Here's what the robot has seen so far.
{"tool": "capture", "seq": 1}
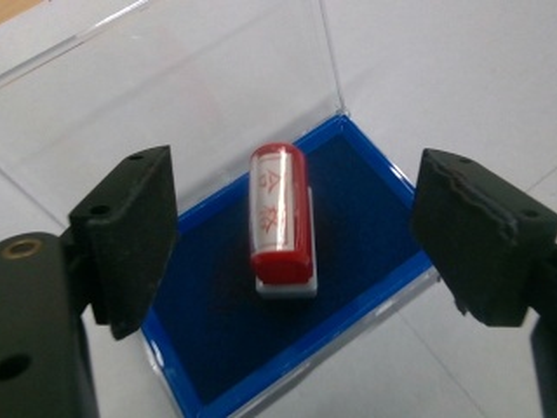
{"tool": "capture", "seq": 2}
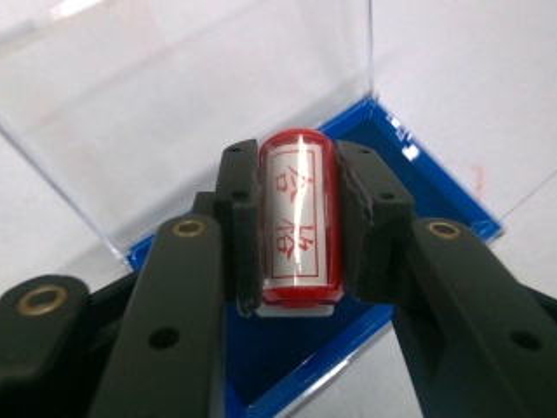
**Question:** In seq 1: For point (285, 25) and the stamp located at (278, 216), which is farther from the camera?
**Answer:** That's point (285, 25).

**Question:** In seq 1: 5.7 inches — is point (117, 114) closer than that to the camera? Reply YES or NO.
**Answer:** NO

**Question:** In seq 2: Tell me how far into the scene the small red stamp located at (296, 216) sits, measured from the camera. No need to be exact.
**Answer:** Maybe 4 inches.

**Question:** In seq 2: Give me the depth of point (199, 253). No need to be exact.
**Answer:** Its depth is about 3 inches.

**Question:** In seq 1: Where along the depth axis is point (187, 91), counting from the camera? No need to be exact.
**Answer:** The camera is 9 inches from point (187, 91).

